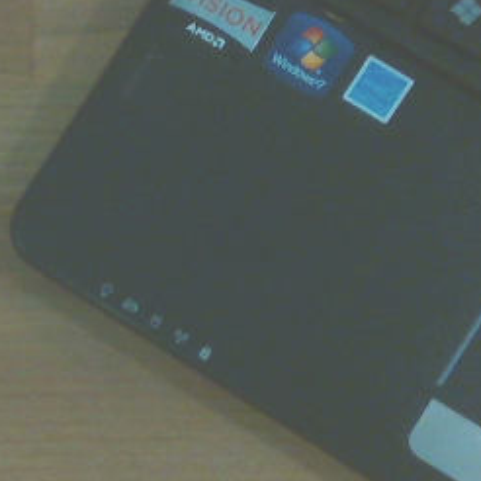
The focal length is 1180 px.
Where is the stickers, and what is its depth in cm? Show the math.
Location: (284, 38)
Edges: (280, 33), (339, 72)
Apparent size = √((339 − 280)² + (72 − 33)²) = 71 px
Real size ≈ 1.4 cm
Depth = focal length × real size / apparent size = 1180 × 1.4 / 71 = 23.3 cm
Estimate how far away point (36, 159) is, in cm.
24.8
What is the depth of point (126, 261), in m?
0.234
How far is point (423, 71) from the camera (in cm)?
23.5
